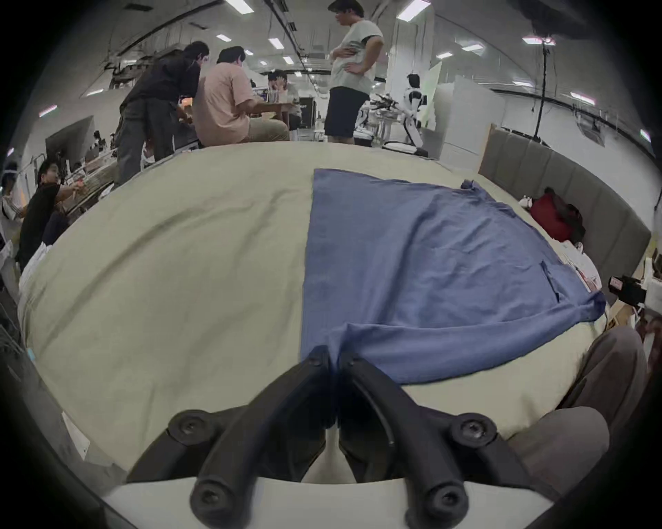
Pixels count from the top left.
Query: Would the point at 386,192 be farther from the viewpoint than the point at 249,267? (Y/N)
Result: Y.
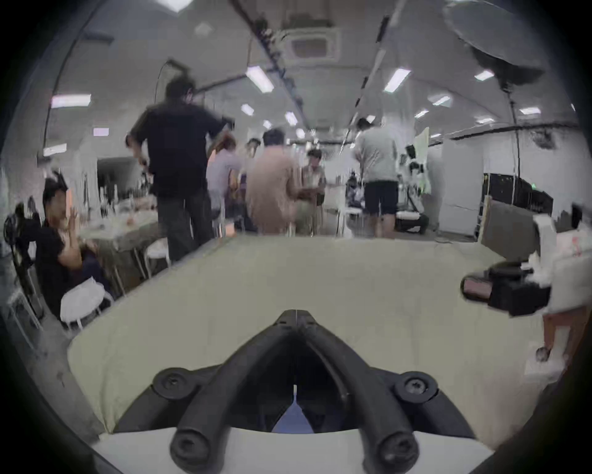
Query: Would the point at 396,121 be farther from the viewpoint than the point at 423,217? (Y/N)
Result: Y.
